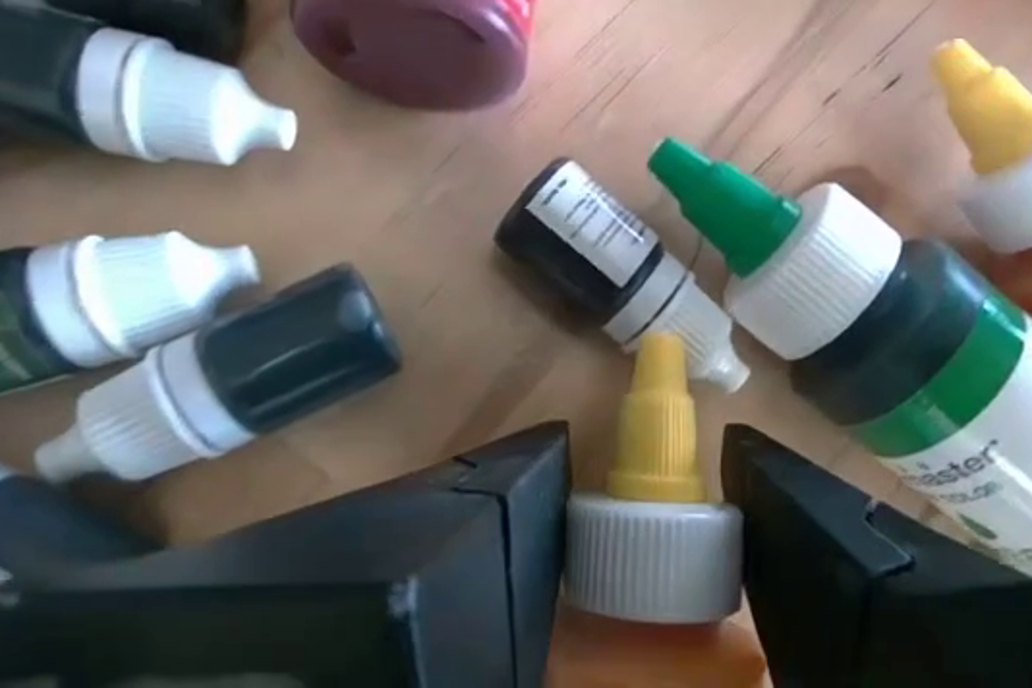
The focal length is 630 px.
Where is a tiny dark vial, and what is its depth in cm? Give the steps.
Position in the image: (602, 244)
Edges: (523, 193), (748, 375)
Size in the image = √((748 - 523)² + (375 - 193)²) = 289 px
True size ≈ 4.6 cm
Depth = focal length · true size / size in the image = 630 · 4.6 / 289 = 10.0 cm
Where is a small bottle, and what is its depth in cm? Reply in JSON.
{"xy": [652, 513], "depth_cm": 8.0}
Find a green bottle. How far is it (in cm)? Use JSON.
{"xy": [913, 370], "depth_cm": 8.9}
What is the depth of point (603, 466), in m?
0.107
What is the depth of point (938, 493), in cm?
10.0
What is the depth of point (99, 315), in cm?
8.0
